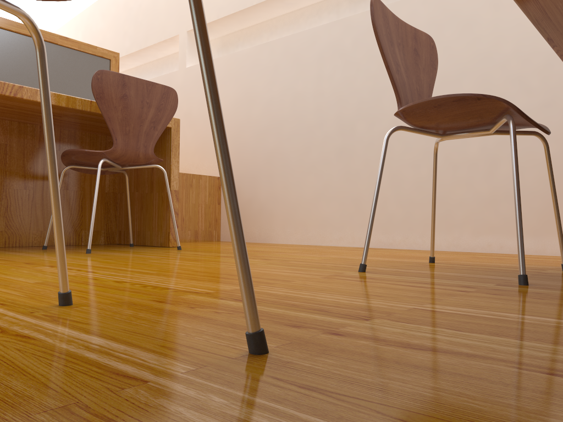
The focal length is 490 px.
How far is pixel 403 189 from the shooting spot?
2.33 m

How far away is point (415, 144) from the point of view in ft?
7.54

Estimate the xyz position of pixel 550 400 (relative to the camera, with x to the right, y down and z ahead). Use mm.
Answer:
(176, 124, 318)

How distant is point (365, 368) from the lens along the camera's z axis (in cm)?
38

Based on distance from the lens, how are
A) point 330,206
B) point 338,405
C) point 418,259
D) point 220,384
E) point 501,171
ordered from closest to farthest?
point 338,405, point 220,384, point 418,259, point 501,171, point 330,206

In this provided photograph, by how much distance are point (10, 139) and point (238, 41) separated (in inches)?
69.8

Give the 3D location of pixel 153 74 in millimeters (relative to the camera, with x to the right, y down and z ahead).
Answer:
(-1070, -1138, 4062)

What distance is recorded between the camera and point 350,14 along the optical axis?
2815 mm

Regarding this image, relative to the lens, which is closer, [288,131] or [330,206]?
[330,206]

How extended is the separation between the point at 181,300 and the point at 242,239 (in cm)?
33

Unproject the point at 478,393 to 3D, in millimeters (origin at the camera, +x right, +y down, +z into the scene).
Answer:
(133, 123, 329)

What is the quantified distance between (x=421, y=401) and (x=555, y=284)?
78 centimetres

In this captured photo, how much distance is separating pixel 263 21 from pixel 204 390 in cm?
324

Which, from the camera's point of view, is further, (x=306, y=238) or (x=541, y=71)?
(x=306, y=238)

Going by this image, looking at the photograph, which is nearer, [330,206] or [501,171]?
[501,171]

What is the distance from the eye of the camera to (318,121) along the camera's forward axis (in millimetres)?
2671

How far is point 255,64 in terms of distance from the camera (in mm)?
2993

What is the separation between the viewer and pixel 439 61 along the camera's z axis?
2.23 m

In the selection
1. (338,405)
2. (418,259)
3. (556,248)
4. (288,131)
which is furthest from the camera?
(288,131)

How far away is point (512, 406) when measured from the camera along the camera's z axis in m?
0.31

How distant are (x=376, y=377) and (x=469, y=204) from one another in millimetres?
1922

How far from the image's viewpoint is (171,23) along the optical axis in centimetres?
355

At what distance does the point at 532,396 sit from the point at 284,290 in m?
0.53
